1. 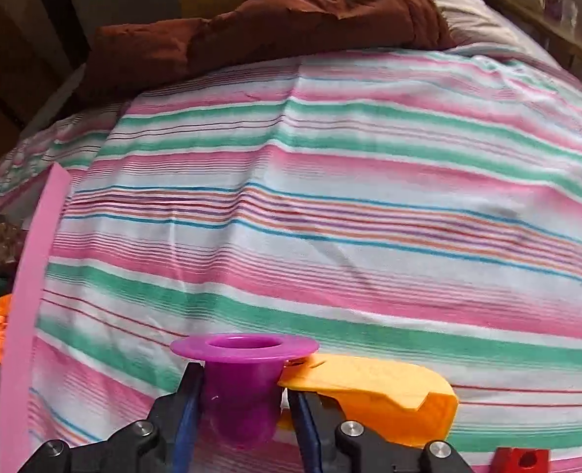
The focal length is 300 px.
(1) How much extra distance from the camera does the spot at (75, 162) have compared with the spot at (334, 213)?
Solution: 0.105 m
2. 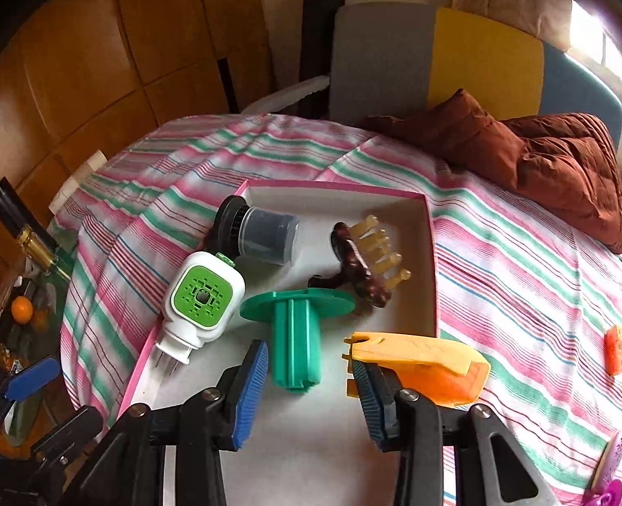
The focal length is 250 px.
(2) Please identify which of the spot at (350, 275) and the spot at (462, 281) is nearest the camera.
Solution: the spot at (350, 275)
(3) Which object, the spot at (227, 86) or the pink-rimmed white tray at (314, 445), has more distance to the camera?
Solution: the spot at (227, 86)
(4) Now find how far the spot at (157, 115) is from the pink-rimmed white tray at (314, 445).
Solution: 1.076 m
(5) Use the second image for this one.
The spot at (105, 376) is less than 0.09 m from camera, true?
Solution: nope
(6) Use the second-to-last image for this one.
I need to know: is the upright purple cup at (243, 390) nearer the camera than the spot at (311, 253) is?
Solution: yep
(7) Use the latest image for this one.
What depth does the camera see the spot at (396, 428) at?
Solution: 0.059 m
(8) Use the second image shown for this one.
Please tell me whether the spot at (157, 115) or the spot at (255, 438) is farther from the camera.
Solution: the spot at (157, 115)
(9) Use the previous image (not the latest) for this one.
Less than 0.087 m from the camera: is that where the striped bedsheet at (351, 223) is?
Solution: nope
